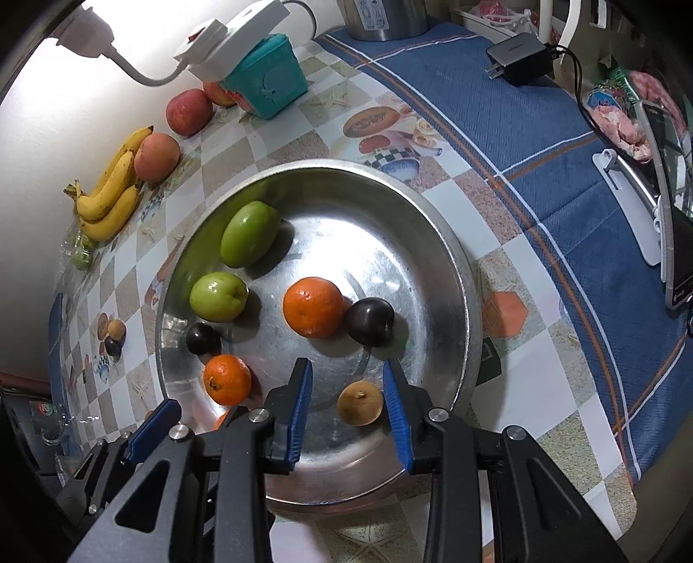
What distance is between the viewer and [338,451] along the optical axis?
6.05 inches

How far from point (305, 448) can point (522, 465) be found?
0.480 ft

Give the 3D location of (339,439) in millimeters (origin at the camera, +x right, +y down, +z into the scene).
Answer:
(-3, 93, 156)

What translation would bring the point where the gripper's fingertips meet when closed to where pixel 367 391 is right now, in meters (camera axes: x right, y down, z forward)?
(0.011, 0.016, 0.011)

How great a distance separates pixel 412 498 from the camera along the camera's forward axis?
133mm

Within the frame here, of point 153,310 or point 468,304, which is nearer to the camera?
point 468,304

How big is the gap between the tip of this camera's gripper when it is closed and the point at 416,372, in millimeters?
47

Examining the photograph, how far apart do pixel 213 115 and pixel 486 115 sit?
1.207 feet

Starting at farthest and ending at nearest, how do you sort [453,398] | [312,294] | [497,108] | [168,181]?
1. [168,181]
2. [497,108]
3. [312,294]
4. [453,398]

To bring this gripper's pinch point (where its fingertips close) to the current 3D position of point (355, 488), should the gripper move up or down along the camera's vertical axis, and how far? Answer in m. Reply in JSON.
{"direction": "down", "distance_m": 0.071}

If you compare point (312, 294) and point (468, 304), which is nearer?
point (468, 304)

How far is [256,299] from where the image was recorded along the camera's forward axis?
7.72 inches

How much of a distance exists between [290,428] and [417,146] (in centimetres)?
21.0

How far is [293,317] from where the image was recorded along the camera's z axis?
0.15 m

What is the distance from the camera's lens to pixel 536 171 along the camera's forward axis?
0.499ft

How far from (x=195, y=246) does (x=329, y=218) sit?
0.12m

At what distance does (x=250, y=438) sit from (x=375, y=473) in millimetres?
95

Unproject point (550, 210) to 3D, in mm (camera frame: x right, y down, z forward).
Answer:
(151, -64, 144)

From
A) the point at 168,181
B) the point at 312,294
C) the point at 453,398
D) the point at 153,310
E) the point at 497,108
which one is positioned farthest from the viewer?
the point at 168,181

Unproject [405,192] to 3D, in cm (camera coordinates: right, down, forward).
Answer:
(3.5, -6.1, 14.3)

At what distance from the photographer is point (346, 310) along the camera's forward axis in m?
0.16

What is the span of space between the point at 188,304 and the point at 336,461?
0.563 ft

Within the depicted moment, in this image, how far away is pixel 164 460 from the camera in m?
0.05

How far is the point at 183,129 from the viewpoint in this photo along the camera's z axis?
0.27 metres

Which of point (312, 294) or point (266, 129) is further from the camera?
point (266, 129)

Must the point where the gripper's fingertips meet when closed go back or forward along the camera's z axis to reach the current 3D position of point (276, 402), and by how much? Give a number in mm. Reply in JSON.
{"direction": "back", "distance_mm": 41}

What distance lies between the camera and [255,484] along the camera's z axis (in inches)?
1.97
